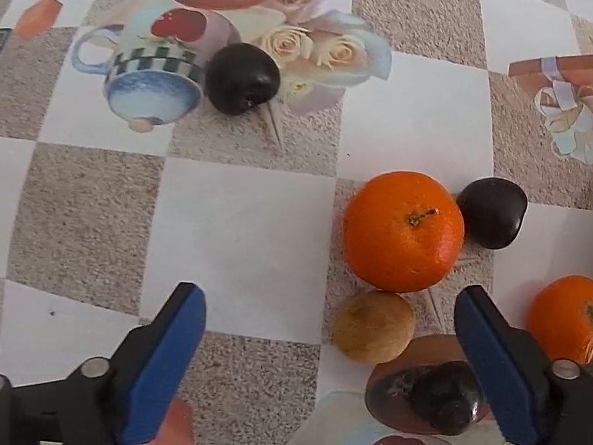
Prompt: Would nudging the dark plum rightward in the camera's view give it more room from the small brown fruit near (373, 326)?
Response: no

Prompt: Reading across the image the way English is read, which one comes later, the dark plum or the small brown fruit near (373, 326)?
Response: the small brown fruit

